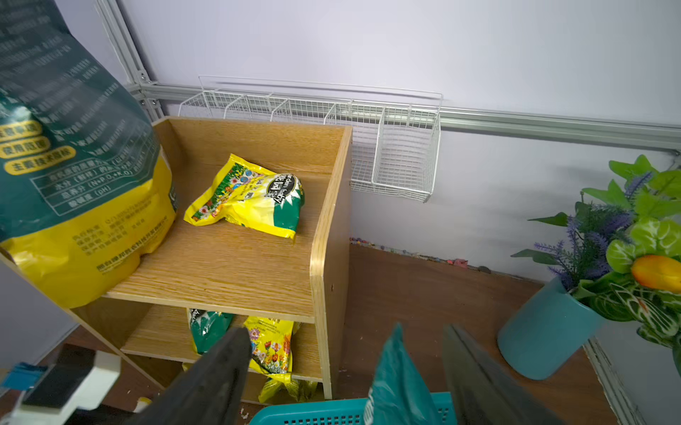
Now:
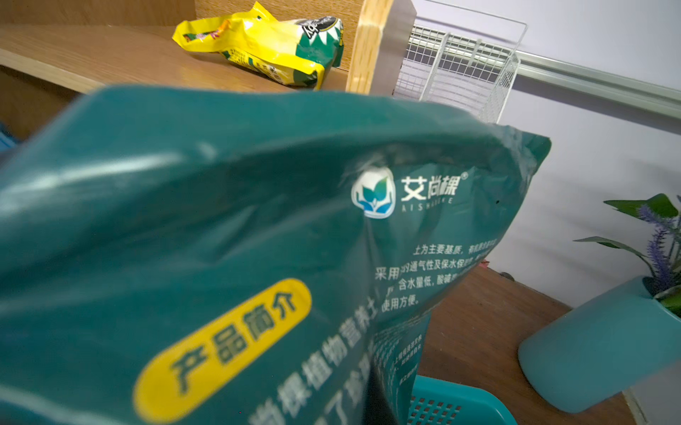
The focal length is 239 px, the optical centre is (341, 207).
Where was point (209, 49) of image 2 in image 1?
[212, 222]
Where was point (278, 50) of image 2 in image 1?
[261, 222]
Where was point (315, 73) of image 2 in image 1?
[290, 236]
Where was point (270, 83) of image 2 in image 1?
[259, 232]
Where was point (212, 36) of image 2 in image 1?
[212, 216]
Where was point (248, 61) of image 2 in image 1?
[241, 224]
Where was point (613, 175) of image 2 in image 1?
[542, 180]
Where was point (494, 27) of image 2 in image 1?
[419, 93]
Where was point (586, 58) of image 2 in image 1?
[495, 104]
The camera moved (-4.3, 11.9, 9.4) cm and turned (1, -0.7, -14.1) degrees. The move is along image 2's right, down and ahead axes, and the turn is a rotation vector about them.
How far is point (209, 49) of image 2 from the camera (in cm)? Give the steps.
Match in image 1: (212, 222)
Lens distortion: small, but non-square pixels can throw off triangulation
Estimated depth: about 22.2 cm
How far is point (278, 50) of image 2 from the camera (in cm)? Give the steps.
Match in image 1: (261, 222)
Lens distortion: small, but non-square pixels can throw off triangulation
Estimated depth: about 19.8 cm
